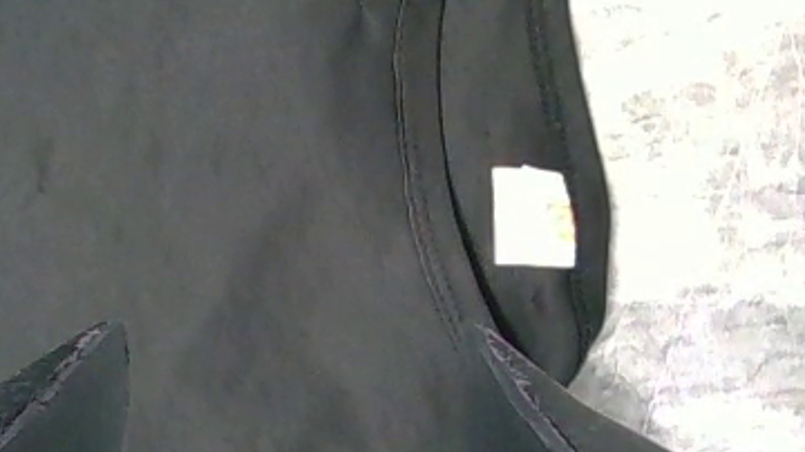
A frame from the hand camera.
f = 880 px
Looking at the image, how far left or right of the fingertips is the black cloth at <16, 27> (cm)? Count right as positive.
-10.0

What's the camera's distance to the black cloth at <16, 27> (cm)?
30.1

